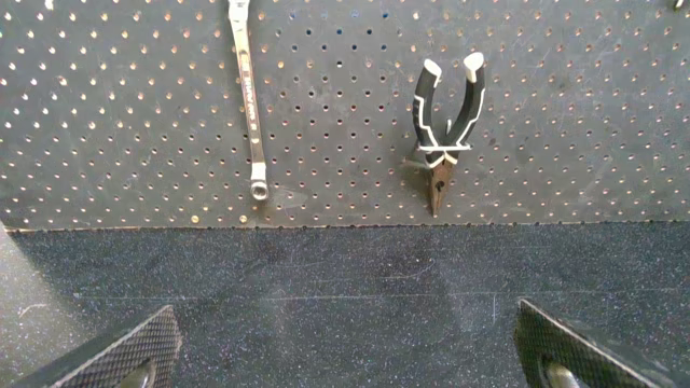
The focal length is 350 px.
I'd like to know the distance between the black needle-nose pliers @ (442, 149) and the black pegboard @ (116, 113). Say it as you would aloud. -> thirty centimetres
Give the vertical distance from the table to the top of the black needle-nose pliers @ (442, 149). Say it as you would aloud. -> seventeen centimetres
